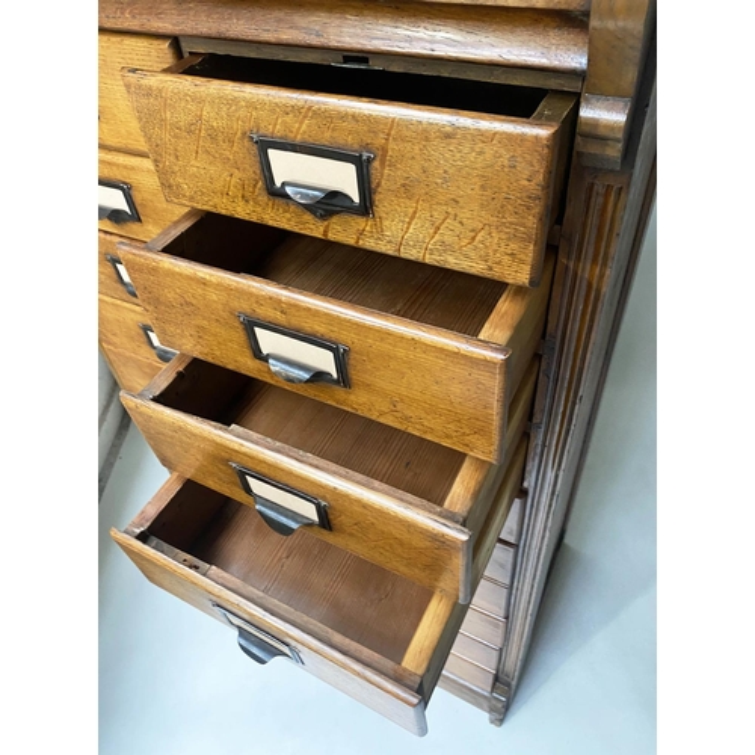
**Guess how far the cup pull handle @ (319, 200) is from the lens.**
I'd estimate 76.6 centimeters.

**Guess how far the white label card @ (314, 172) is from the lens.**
I'd estimate 75.8 centimeters.

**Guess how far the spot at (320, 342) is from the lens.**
I'd estimate 81.2 centimeters.

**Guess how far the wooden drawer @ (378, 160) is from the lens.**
I'd estimate 73.2 centimeters.

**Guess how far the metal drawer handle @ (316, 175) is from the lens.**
I'd estimate 75.9 centimeters.

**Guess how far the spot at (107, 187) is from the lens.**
I'd estimate 110.6 centimeters.

